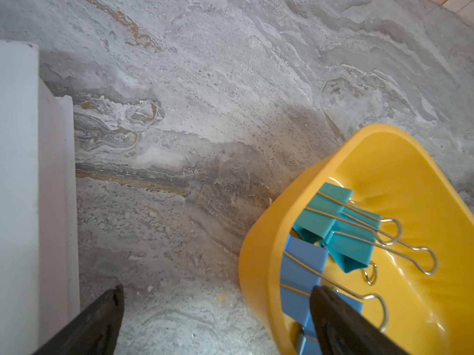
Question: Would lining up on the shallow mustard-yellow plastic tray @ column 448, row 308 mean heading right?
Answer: yes

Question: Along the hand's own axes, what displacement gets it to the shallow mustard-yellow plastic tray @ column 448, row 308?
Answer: 203 mm right, 87 mm down and 46 mm forward

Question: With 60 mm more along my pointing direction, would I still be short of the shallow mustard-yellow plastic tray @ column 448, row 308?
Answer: no

